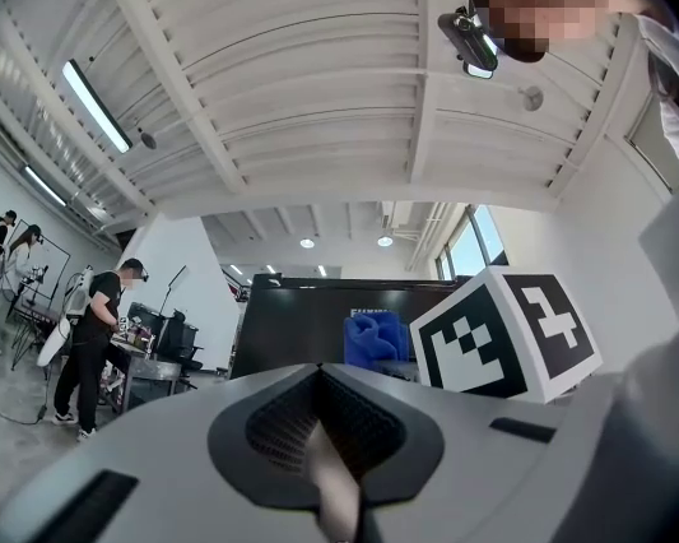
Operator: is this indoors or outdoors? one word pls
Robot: Indoors
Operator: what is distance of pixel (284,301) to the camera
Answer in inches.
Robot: 11.8
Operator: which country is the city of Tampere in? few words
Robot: It's in Finland
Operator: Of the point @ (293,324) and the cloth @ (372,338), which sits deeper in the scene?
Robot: point @ (293,324)
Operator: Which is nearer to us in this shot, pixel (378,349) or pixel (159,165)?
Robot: pixel (378,349)
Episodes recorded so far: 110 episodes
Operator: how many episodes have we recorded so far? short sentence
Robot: We've recorded 110 episodes so far.
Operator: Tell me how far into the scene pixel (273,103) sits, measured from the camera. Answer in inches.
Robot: 51.0
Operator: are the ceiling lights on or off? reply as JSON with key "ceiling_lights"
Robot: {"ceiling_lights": "on"}
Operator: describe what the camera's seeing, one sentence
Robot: A wide-angle view over a dark gripper shows a crumpled blue cloth-like item and a white cube with black-and-white markers, with people working in a white-ceilinged room behind.
